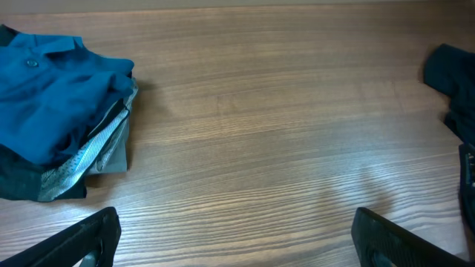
- How should I move, left or right, to get my gripper in line with the blue shirt near column 51, row 93?
- left
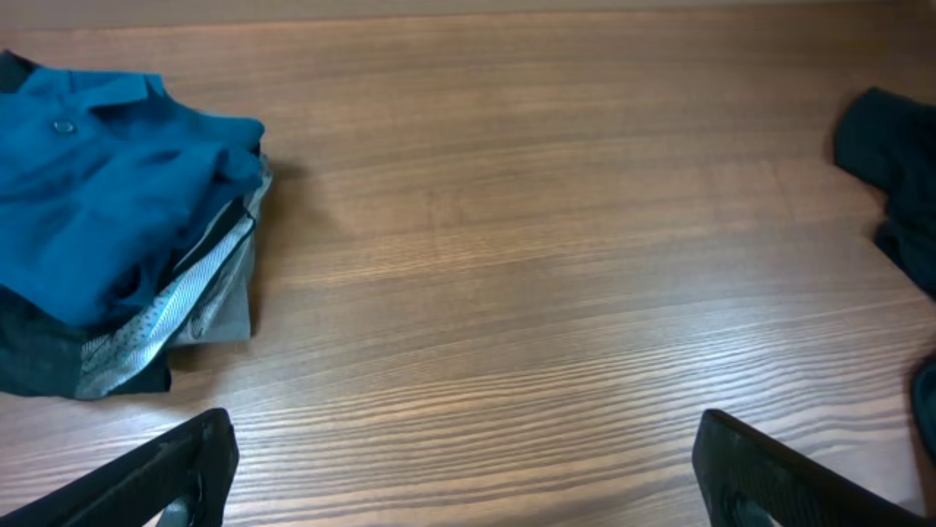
- How should I move, left or right, to get my gripper in line with the blue shirt near column 108, row 174?
- left
